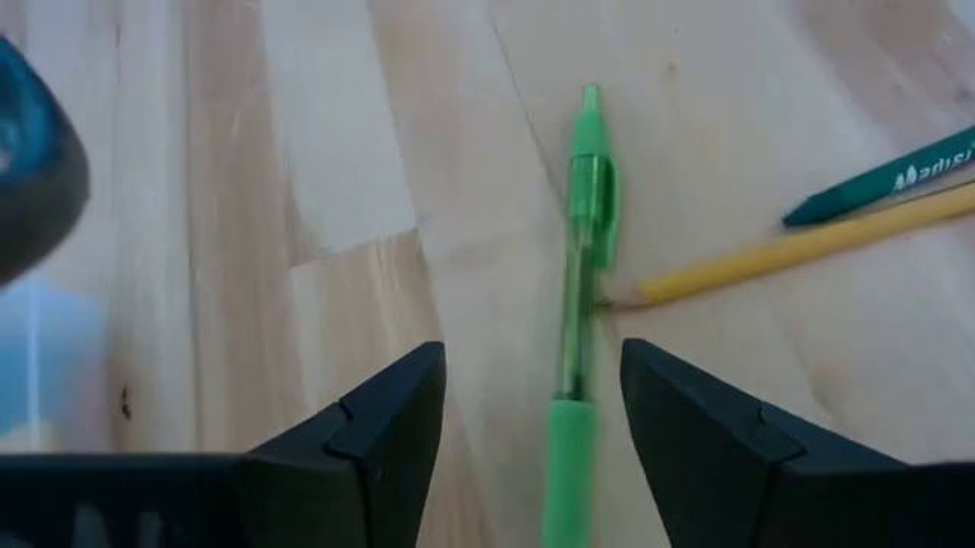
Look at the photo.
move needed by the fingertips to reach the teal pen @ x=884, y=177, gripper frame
96 mm right / 36 mm up / 37 mm forward
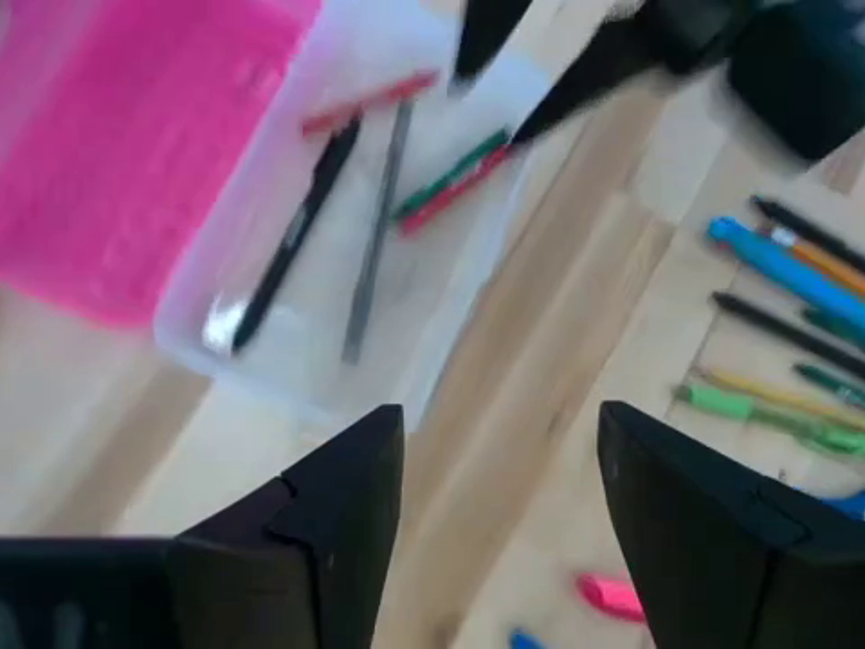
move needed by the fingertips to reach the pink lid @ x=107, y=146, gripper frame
195 mm left / 42 mm up / 227 mm forward
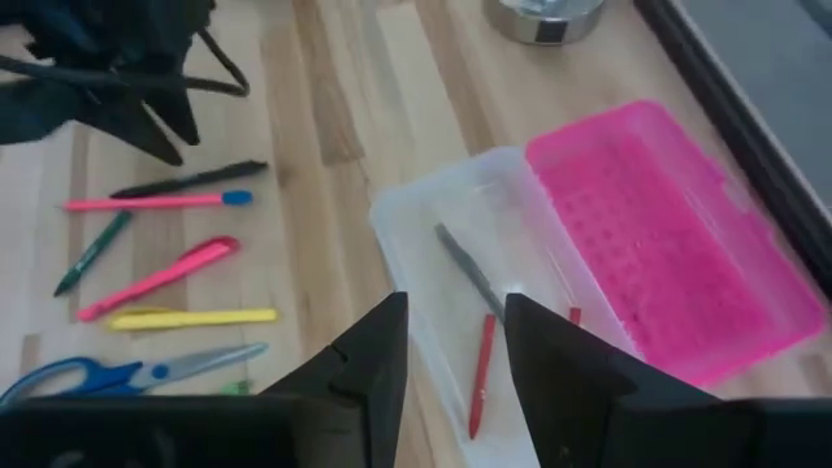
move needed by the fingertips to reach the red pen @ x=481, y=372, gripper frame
37 mm right / 147 mm down / 161 mm forward
